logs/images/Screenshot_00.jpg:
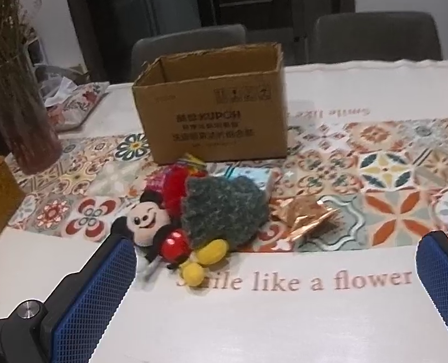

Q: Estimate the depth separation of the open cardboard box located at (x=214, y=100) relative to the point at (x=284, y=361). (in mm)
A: 192 millimetres
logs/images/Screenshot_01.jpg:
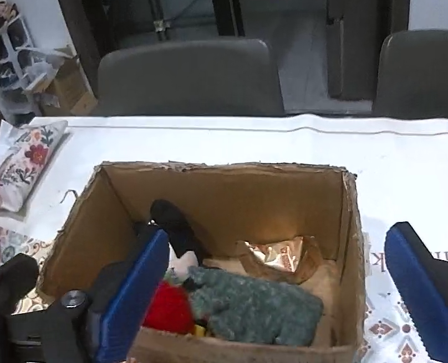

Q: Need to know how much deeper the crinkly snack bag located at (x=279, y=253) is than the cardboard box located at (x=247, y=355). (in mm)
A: 130 millimetres
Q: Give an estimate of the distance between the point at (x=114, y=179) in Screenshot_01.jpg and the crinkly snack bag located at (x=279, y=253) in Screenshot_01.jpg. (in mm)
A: 172 millimetres
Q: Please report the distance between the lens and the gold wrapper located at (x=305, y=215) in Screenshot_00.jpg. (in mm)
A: 401 millimetres
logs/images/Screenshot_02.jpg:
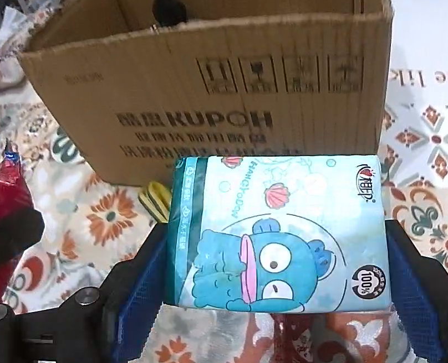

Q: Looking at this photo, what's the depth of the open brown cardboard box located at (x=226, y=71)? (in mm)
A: 162 millimetres
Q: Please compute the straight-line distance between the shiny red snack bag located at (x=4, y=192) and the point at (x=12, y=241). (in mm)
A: 22 millimetres
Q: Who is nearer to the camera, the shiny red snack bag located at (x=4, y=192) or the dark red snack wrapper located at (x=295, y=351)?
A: the shiny red snack bag
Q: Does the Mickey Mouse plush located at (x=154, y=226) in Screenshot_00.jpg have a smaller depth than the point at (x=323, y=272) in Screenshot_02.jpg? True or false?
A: false
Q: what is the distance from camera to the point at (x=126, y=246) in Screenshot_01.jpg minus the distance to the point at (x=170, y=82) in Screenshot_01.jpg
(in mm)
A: -240 millimetres
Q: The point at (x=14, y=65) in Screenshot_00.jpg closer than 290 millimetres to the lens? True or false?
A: false
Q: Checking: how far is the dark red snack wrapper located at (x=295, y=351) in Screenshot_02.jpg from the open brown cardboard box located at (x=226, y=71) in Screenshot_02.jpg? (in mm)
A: 162 millimetres
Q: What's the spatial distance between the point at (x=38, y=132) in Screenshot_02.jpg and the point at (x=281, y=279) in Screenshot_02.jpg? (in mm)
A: 401 millimetres
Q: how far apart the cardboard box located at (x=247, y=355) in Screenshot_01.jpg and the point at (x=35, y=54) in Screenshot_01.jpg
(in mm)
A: 1780 millimetres
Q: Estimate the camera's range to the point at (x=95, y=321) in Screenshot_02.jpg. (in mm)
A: 75 millimetres
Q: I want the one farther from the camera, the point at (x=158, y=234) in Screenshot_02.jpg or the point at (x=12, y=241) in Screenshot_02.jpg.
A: the point at (x=12, y=241) in Screenshot_02.jpg
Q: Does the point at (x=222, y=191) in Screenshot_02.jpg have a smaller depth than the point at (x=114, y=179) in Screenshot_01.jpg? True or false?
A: true
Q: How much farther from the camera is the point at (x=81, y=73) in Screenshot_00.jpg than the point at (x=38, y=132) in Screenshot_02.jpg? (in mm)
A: 1502 millimetres
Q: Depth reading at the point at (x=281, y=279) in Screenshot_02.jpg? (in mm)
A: 97 millimetres
